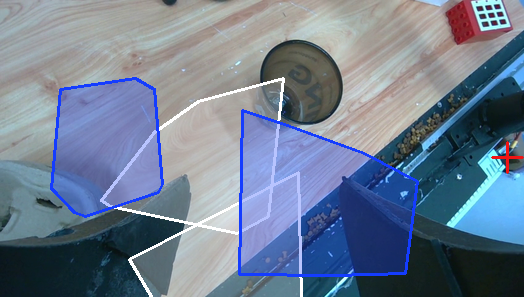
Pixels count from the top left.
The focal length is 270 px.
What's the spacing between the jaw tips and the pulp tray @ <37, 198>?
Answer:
221 millimeters
